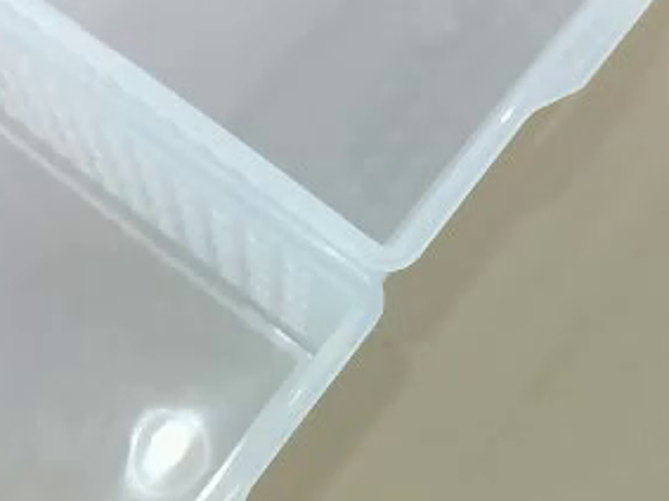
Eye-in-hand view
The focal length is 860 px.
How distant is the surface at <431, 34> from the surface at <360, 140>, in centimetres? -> approximately 4.8 centimetres
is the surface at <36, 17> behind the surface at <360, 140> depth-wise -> no
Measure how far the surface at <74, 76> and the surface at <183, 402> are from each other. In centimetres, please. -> approximately 9.9 centimetres
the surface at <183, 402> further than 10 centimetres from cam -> yes
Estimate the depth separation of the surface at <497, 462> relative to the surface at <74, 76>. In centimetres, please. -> approximately 3.9 centimetres
